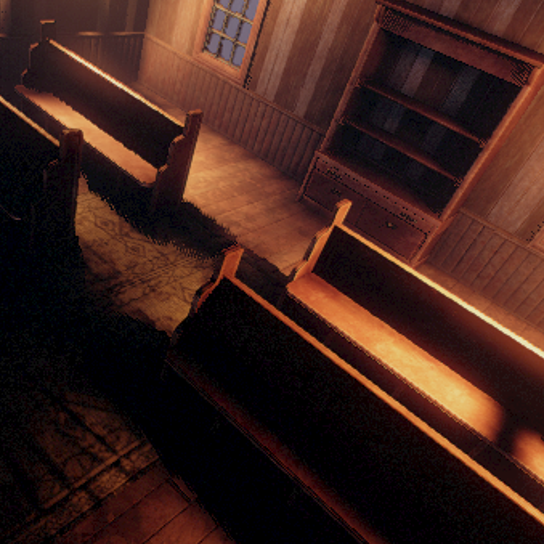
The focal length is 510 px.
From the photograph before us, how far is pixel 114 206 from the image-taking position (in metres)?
6.37

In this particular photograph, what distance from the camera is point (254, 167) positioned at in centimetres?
865

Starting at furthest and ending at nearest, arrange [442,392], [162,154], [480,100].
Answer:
[480,100], [162,154], [442,392]

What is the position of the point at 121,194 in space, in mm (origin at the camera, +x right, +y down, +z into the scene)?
(-2005, -996, 6634)

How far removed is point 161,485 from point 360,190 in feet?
16.9

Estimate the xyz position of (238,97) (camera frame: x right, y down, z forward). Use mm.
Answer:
(-648, -2841, 8929)

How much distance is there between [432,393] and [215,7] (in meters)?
7.04

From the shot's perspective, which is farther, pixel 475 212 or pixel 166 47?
pixel 166 47

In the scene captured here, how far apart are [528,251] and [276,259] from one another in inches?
123

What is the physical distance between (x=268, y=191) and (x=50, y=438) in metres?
5.42

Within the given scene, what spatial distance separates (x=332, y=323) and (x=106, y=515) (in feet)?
9.02

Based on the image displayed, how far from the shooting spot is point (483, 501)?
3.34 m

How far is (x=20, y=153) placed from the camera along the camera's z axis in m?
5.31

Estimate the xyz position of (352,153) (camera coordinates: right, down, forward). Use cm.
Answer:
(107, -167, 807)

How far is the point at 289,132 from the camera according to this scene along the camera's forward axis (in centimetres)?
857

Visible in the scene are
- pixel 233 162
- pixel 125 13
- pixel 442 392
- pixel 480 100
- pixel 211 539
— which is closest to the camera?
pixel 211 539

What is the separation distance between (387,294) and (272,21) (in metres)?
5.07

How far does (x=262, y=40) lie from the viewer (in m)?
8.45

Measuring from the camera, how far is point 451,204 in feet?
22.9

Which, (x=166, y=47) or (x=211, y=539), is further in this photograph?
(x=166, y=47)

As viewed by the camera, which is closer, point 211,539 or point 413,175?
point 211,539

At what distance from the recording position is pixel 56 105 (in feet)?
23.0

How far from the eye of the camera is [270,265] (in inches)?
254
